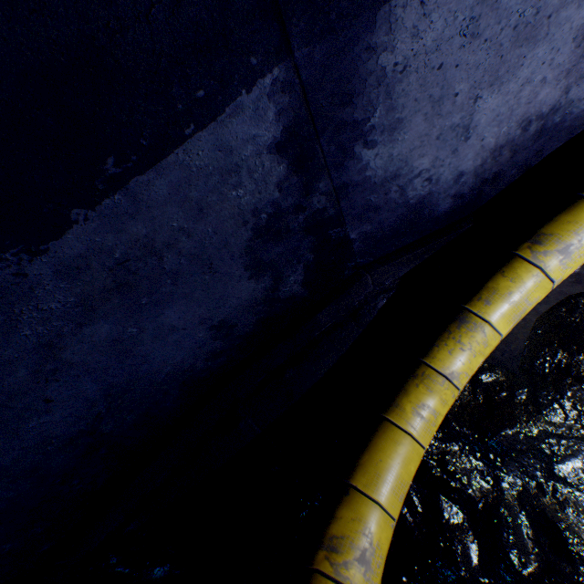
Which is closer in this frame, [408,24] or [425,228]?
[408,24]

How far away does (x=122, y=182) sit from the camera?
3.84 ft

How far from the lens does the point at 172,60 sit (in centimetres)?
101

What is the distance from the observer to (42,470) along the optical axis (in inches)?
69.6

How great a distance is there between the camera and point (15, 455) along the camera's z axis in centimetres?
161

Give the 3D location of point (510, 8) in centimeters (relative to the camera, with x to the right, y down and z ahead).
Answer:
(97, -126, 130)

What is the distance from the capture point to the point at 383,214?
2.05 meters

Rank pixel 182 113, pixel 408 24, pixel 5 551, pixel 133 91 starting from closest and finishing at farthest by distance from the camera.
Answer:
pixel 133 91, pixel 182 113, pixel 408 24, pixel 5 551

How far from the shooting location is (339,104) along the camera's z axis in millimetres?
1406

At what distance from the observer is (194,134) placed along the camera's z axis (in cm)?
120

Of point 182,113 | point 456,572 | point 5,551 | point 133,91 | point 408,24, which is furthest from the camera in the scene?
point 5,551

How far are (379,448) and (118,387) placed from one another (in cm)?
164

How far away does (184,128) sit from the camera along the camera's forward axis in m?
1.17

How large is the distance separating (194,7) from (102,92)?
1.35 feet

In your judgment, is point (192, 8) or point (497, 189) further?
point (497, 189)

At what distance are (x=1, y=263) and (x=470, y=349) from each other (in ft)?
8.06

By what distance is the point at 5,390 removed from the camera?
4.59 feet

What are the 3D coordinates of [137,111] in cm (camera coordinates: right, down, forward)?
(-56, -65, 105)

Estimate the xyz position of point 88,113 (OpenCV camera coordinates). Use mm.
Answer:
(-686, -603, 987)

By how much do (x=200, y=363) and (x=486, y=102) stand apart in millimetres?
2420

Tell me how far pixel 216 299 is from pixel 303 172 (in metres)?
0.92

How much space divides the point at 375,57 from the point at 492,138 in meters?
1.02
